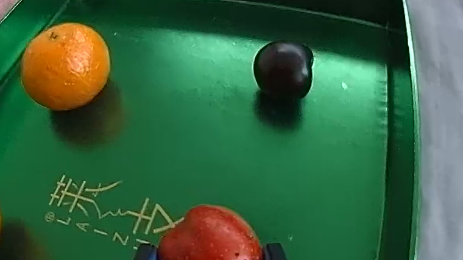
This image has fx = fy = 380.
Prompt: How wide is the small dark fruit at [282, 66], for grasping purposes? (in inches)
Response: About 1.0 inches

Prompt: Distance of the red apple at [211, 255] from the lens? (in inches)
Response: About 4.2 inches

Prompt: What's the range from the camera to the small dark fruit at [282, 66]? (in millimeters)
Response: About 155 millimeters

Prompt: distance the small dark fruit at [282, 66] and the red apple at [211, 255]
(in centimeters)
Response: About 8.9 centimeters

